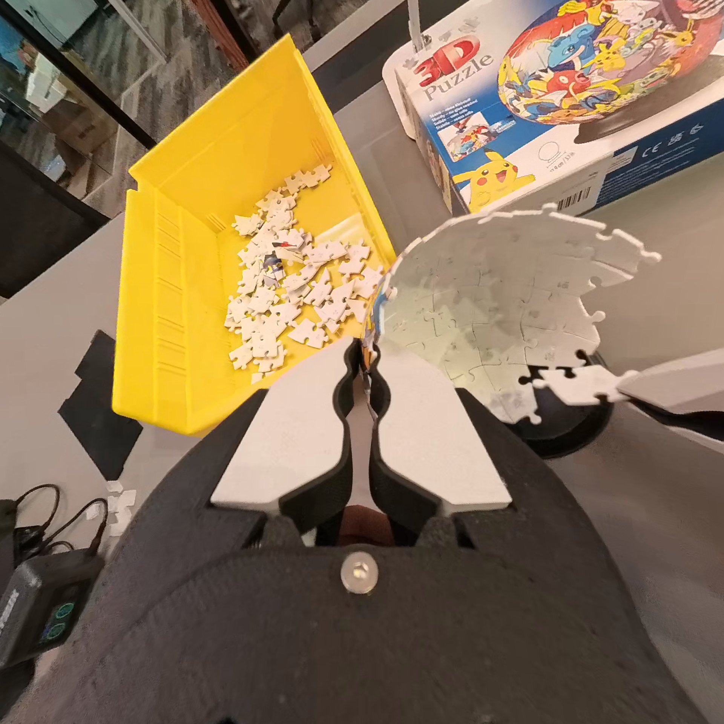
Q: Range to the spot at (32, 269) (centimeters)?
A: 87.1 centimeters.
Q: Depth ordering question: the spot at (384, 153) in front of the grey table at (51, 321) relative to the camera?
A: Yes.
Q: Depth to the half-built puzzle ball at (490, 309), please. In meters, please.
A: 0.182 meters.
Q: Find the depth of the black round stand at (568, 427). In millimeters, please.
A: 176 millimeters.
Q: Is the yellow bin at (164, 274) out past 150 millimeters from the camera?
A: Yes.
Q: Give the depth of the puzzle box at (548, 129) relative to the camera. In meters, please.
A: 0.198 meters.
